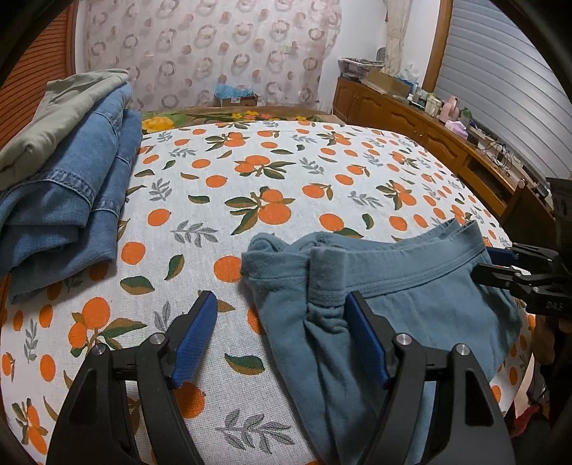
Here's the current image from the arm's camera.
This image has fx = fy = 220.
| camera range to the orange-print bed @ (286,172) | 0.22 m |
| real distance the spot at (336,285) to the spot at (147,263) | 0.12 m |
| farther object (the pants @ (411,297) | the spot at (301,421)) | The pants @ (411,297) |
| range to the spot at (395,74) | 1.34 m |
